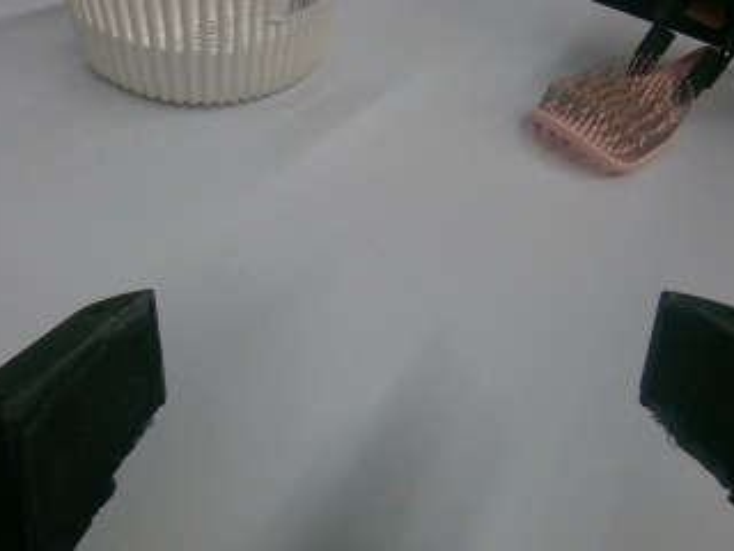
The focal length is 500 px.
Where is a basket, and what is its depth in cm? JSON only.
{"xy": [198, 53], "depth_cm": 24.1}
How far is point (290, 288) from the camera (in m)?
0.202
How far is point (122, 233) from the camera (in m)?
0.205
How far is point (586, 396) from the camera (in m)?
0.193
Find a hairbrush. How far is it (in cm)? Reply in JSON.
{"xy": [615, 109], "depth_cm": 31.2}
